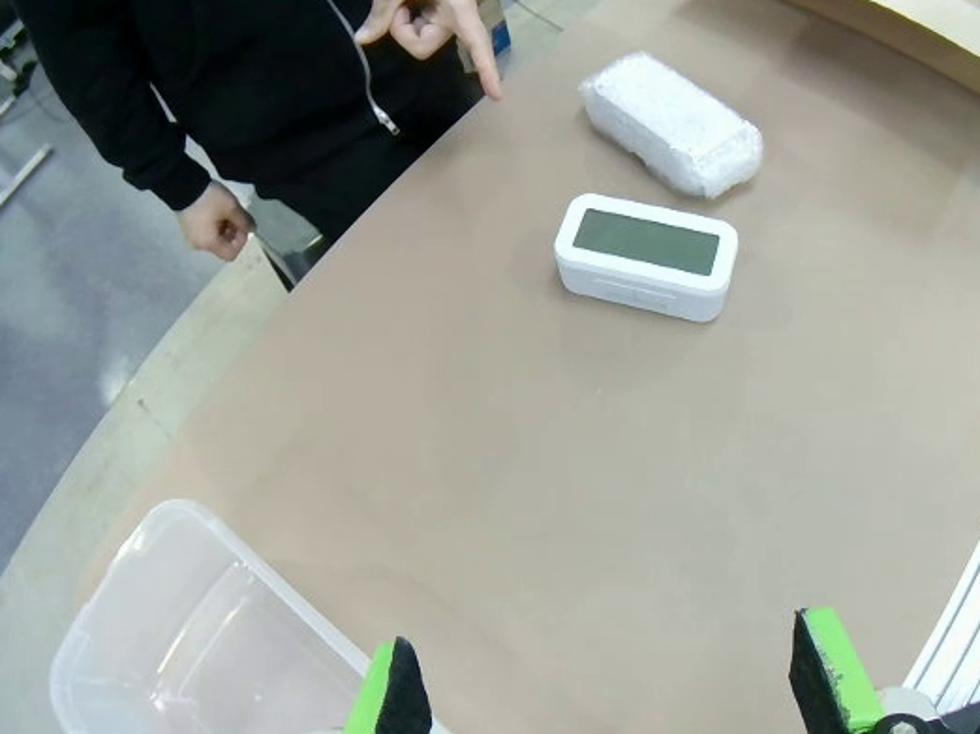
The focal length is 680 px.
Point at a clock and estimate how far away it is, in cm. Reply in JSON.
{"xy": [646, 258], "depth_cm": 49.5}
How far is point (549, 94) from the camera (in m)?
0.621
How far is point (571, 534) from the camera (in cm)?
48.2
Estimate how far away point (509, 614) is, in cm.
46.8
